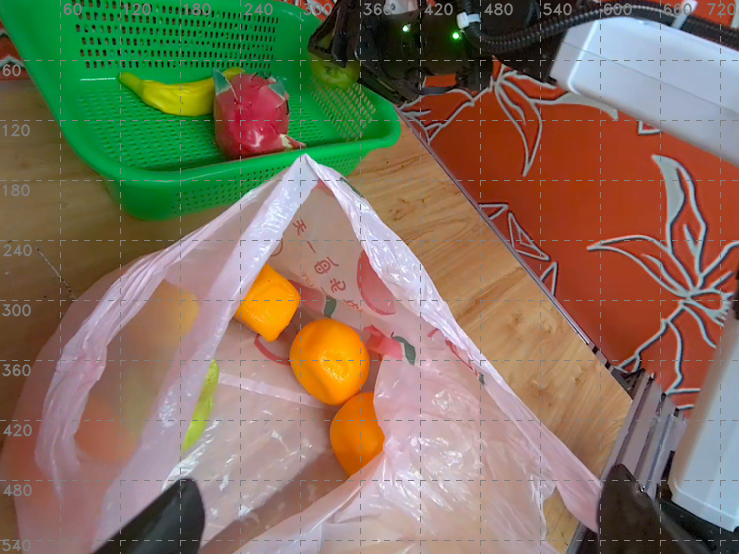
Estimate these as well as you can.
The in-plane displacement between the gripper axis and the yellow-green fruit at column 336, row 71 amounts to 6.1 centimetres left and 7.0 centimetres up.
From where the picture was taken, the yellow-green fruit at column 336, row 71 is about 44.4 centimetres away.
